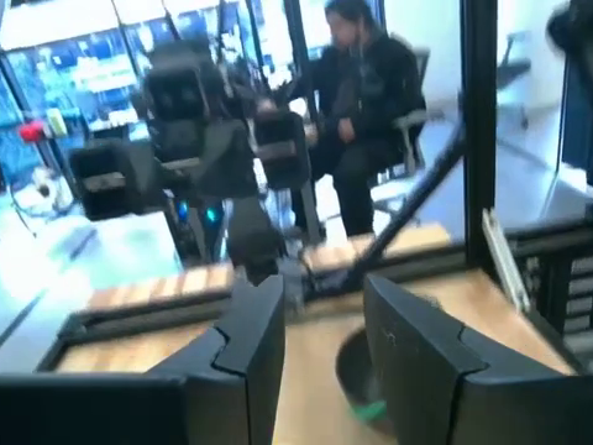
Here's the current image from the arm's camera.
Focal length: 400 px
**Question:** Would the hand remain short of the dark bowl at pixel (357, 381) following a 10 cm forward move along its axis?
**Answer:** yes

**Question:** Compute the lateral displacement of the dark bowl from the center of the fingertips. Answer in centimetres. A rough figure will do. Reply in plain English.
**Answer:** It's 7 cm to the right.

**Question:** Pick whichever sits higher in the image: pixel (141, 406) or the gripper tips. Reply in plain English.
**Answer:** In the image, the gripper tips appear higher than pixel (141, 406).

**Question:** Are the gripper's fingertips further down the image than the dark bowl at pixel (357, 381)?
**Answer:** No.

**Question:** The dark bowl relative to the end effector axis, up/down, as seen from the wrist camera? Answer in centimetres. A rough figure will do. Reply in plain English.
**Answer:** Offset is 28 cm down.

